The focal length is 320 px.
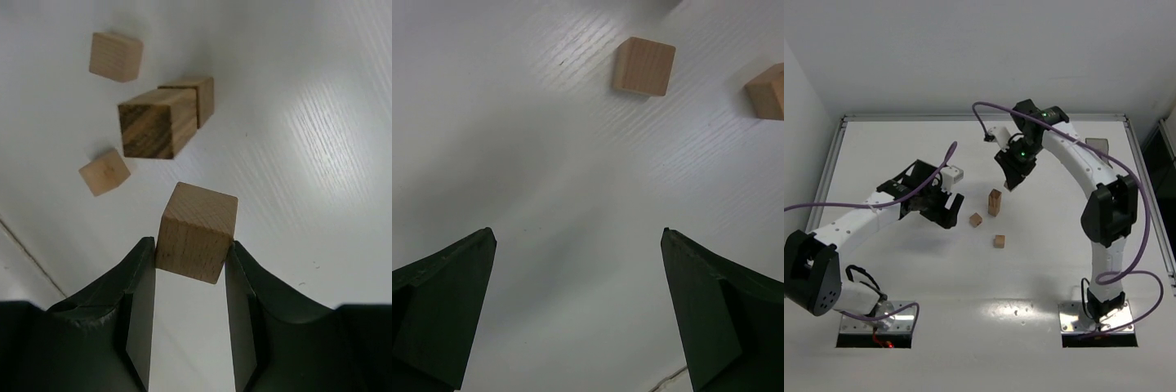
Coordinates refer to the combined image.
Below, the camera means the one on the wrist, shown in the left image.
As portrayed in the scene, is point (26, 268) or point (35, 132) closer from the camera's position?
point (35, 132)

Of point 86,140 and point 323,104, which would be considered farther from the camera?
point 86,140

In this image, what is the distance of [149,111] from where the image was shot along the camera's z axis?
0.544 feet

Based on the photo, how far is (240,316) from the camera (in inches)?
3.83

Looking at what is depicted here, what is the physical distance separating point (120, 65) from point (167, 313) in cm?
28.5

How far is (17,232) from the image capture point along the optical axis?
1.268 feet

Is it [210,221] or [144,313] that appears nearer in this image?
[144,313]

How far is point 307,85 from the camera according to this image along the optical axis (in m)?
0.251

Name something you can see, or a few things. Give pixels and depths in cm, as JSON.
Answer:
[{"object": "tower", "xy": [158, 124], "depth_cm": 16.8}, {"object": "held cube", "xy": [198, 219], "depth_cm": 13.1}]

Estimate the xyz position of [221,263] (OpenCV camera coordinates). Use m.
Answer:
(0.010, 0.028, 0.136)

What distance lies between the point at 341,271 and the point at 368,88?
6.82 inches

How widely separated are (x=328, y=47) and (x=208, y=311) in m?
0.295

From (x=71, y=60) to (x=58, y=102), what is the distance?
4.1 cm

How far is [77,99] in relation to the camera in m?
0.297

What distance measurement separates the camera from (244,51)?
250mm

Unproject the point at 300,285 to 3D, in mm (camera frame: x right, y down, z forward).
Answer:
(110, 94, 333)

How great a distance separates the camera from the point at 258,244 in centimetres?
32.3

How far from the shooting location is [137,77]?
0.276 metres
